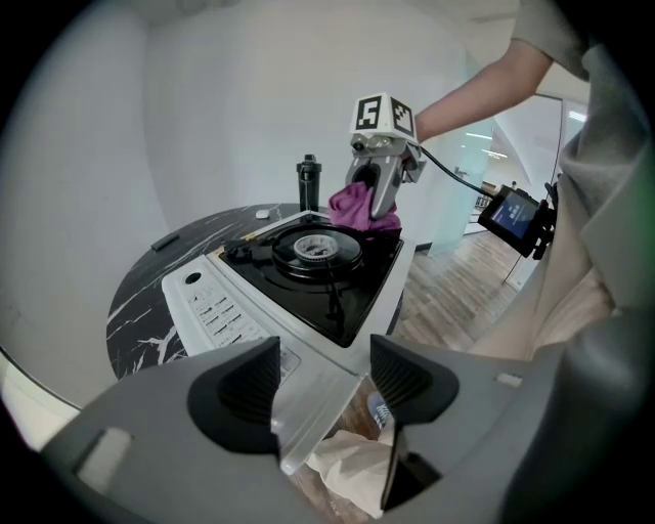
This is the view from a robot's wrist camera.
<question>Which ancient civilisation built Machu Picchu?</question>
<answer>The Inca</answer>
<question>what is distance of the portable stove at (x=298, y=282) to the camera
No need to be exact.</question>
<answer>16 cm</answer>
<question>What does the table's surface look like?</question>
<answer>It's a dark, marble-patterned surface with white veins.</answer>
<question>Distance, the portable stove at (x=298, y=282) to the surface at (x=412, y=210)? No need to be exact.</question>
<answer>157 cm</answer>
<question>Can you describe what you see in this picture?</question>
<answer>A person is using a hand-held gripper to hold a purple cloth against a portable stove on a round table, with another gripper's jaws in the foreground.</answer>
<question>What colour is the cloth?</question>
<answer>The cloth is purple.</answer>
